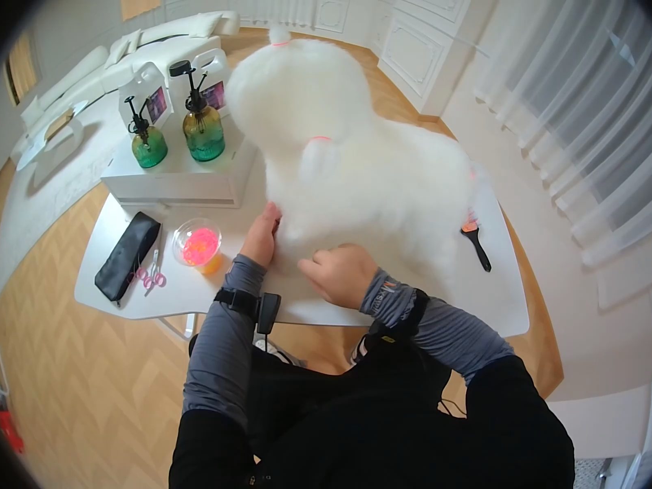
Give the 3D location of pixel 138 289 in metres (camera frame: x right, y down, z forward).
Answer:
(-0.400, 0.093, 0.417)

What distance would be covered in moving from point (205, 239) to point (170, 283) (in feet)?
0.430

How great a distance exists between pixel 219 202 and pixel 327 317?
0.340m

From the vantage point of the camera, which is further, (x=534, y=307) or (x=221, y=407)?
(x=534, y=307)

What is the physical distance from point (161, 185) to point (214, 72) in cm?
26.6

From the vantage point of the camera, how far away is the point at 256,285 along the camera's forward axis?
1.368 ft

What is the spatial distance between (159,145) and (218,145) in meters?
0.140

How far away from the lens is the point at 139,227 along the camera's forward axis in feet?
1.507

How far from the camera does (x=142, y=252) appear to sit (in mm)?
452

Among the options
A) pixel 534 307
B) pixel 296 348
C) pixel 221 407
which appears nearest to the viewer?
pixel 221 407

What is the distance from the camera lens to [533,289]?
131.8 cm

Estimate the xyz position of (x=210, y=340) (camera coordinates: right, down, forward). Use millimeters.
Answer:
(-174, 142, 326)

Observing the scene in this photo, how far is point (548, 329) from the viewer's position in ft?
3.869

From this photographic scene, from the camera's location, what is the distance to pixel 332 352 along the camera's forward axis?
3.631ft

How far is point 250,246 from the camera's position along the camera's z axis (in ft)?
1.324

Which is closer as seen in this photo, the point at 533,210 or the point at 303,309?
the point at 303,309

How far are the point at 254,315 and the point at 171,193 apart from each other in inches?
12.93

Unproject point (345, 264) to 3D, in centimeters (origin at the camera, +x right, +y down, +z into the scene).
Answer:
(2.8, 2.8, 35.1)

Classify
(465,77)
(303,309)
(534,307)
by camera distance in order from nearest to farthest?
(303,309)
(534,307)
(465,77)

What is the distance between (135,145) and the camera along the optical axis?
1.253ft

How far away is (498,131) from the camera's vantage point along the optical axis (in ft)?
4.756

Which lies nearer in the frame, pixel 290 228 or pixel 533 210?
pixel 290 228

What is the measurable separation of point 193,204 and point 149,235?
0.425ft
